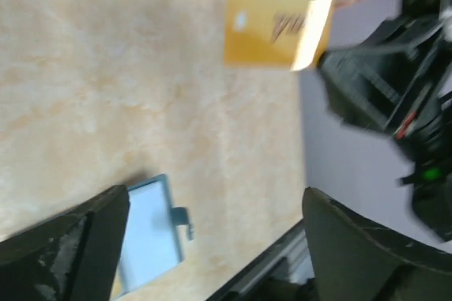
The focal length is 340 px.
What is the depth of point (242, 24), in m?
0.200
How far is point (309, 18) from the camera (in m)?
0.210
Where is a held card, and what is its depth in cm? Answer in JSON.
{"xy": [275, 17], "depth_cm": 20.2}
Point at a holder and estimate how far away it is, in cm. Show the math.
Position in the image: (148, 235)
Edge pixels: (151, 281), (166, 175)
Apparent span = √((166 − 151)² + (281 − 175)²) = 107 px
Physical span ≈ 10.8 cm
Depth = focal length × physical span / apparent span = 340 × 10.8 / 107 = 34.3 cm
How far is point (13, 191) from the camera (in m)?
0.255
